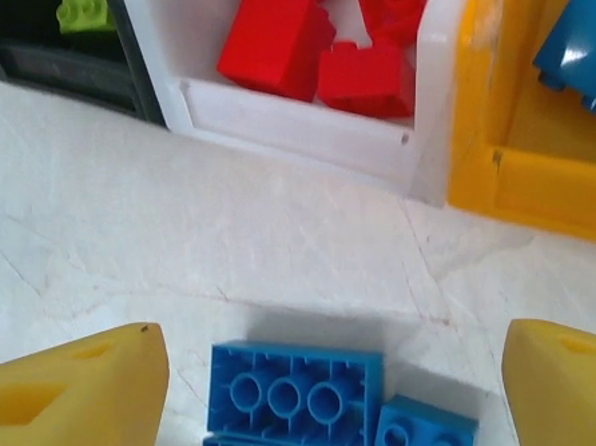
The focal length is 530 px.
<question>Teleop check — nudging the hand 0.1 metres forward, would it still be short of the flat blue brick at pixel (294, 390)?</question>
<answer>No</answer>
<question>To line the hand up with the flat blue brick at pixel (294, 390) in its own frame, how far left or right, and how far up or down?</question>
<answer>Left: 1.3 centimetres; down: 9.4 centimetres</answer>
